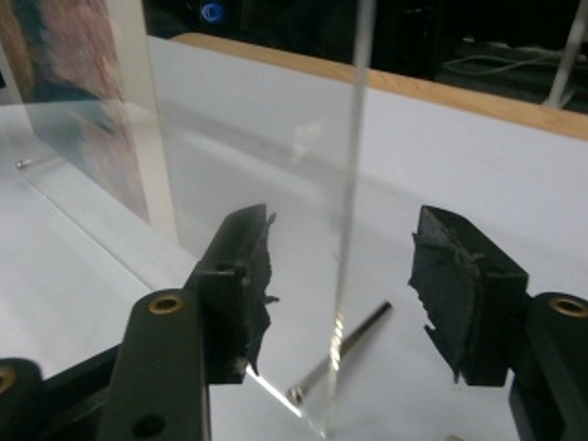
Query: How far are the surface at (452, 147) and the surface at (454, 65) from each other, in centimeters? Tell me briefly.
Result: Just about 184.2 cm.
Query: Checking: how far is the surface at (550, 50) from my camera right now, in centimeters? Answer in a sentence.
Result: The depth is 175.7 cm.
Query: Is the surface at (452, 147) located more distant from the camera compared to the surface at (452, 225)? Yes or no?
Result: Yes
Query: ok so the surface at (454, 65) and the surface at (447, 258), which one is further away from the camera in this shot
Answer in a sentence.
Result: The surface at (454, 65) is more distant.
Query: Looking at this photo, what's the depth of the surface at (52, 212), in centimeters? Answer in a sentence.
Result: The surface at (52, 212) sits about 30.4 cm away.
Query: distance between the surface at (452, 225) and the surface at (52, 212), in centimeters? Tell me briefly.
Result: Estimated: 30.7 cm.
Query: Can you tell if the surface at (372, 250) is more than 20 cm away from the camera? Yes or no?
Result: Yes
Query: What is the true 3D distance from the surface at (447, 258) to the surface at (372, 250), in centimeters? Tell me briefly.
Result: 15.7 cm
